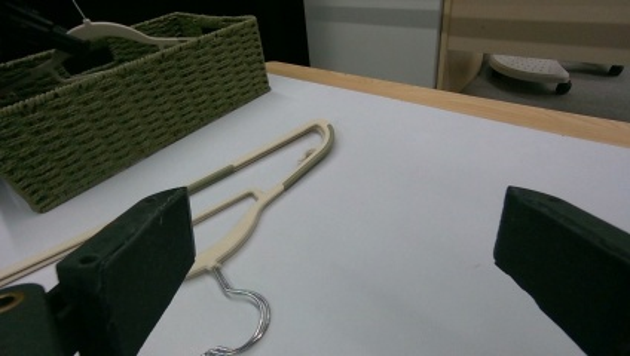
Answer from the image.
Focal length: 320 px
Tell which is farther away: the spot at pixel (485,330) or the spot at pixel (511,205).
The spot at pixel (485,330).
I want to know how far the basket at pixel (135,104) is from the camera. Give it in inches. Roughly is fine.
16 in.
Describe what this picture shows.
A cream-coloured clothes hanger with a metal hook lies on a white table between two dark gripper fingers, with a green woven basket holding another hanger behind it.
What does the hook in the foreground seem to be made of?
It seems to be made of shiny metal.
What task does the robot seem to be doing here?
It seems to be handling clothes hangers, perhaps moving them into or out of the basket.
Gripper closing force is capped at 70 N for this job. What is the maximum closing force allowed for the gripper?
70 N
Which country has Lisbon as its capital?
Lisbon is the capital of Portugal.
